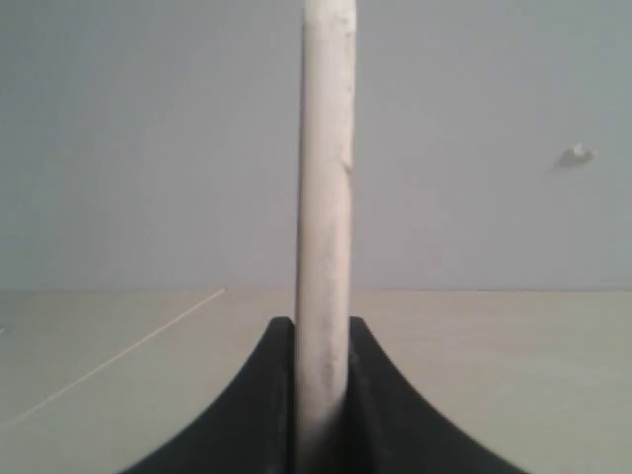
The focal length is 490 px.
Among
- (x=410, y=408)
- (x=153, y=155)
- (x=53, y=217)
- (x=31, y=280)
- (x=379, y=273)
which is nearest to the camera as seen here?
(x=410, y=408)

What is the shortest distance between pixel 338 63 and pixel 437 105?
0.417 metres

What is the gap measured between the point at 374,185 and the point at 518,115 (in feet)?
0.561

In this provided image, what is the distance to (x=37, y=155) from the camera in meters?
0.961

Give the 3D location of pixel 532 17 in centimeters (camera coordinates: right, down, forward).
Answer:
(17.8, -16.4, 40.0)

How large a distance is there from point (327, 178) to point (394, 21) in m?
0.432

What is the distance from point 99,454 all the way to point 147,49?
509mm

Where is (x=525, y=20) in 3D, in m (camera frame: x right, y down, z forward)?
(0.174, -0.163, 0.404)

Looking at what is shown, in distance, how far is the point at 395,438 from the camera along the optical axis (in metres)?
0.069

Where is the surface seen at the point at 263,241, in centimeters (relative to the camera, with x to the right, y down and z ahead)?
(-7.3, 3.2, 69.5)

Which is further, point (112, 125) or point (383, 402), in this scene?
point (112, 125)

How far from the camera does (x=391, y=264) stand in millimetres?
578

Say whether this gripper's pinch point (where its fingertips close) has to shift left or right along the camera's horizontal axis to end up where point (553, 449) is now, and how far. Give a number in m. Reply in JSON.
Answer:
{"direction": "right", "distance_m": 0.144}

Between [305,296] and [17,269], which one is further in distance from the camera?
[17,269]

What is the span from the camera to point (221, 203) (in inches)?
28.13

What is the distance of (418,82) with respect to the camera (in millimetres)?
479

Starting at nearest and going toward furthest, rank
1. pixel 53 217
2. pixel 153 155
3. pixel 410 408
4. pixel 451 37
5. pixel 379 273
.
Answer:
pixel 410 408, pixel 451 37, pixel 379 273, pixel 153 155, pixel 53 217

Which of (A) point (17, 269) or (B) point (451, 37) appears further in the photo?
(A) point (17, 269)

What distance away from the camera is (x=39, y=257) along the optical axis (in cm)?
112.2

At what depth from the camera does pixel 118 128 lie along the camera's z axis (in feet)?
2.577

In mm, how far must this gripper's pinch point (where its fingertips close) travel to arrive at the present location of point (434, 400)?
286

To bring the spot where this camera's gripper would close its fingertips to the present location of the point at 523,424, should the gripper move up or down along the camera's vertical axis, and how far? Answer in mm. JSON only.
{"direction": "down", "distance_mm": 103}

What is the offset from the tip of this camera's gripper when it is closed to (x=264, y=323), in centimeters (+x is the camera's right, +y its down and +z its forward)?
(-6.2, 9.8, 48.5)

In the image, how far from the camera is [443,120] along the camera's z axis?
1.569 ft

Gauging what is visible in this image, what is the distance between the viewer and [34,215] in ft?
3.483

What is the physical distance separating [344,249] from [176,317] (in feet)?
2.255

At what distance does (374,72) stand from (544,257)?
0.248 meters
